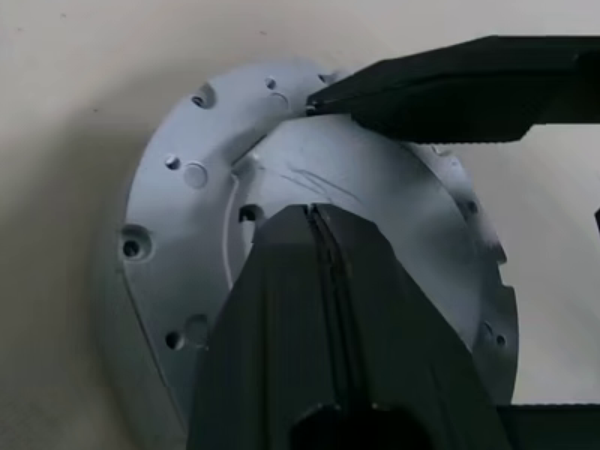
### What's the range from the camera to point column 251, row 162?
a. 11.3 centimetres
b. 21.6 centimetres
a

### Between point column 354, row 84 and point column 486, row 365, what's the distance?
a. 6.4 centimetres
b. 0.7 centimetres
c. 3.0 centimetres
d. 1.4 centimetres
a

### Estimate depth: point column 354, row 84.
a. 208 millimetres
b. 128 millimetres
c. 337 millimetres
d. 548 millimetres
b

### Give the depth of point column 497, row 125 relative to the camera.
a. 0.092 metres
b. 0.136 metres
b

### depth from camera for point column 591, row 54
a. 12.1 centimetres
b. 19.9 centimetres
a

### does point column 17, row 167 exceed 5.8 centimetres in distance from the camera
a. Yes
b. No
a

